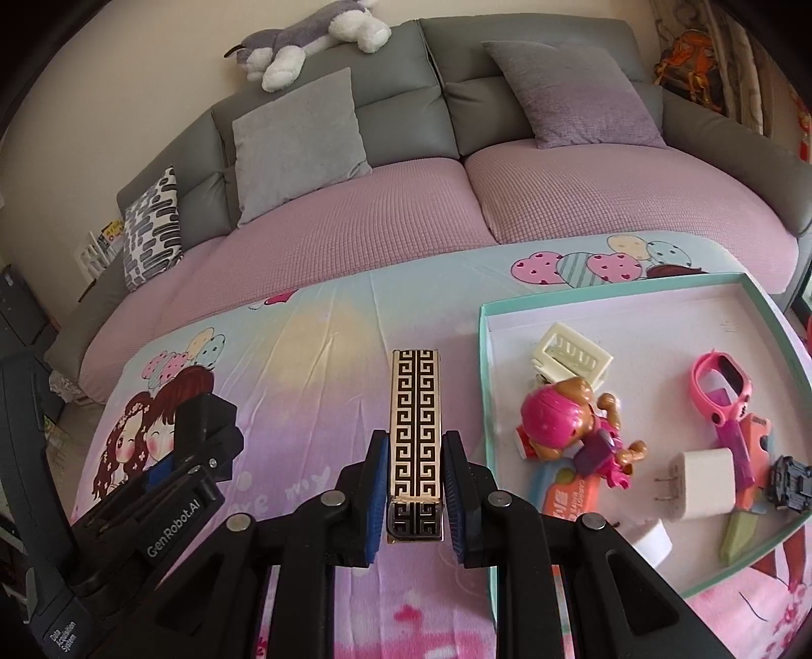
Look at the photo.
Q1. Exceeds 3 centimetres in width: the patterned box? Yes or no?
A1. no

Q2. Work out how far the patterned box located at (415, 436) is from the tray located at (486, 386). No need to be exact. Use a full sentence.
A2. distance from the patterned box to the tray is roughly 10 centimetres

